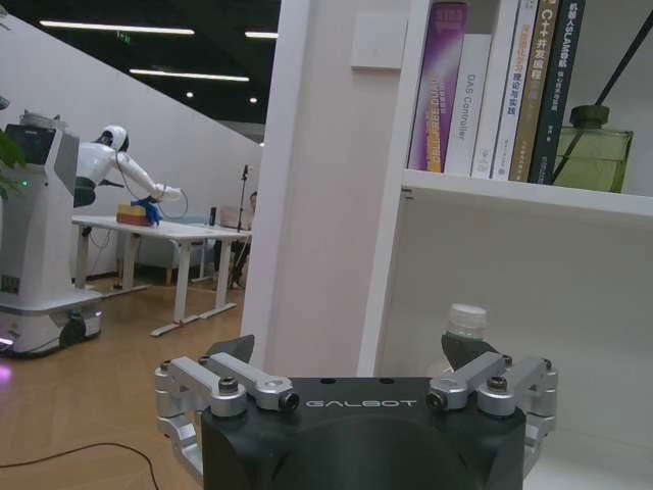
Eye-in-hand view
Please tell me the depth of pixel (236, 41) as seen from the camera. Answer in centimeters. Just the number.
603.3

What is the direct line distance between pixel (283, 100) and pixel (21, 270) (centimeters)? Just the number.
221.0

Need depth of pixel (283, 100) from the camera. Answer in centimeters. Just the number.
69.8

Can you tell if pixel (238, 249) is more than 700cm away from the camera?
no

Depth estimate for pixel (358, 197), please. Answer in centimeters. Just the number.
68.7

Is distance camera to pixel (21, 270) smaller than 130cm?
no

